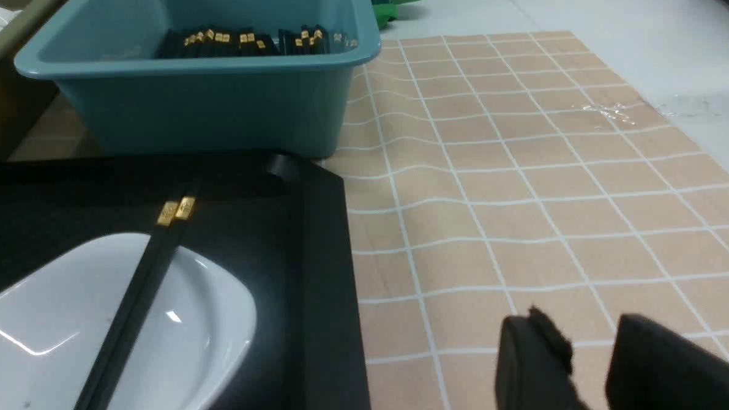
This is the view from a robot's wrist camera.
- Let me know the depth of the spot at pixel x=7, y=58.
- It's about 378mm away.
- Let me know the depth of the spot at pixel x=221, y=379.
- It's about 230mm away.
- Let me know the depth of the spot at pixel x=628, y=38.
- It's about 607mm away.
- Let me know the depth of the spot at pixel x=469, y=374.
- It's about 271mm away.
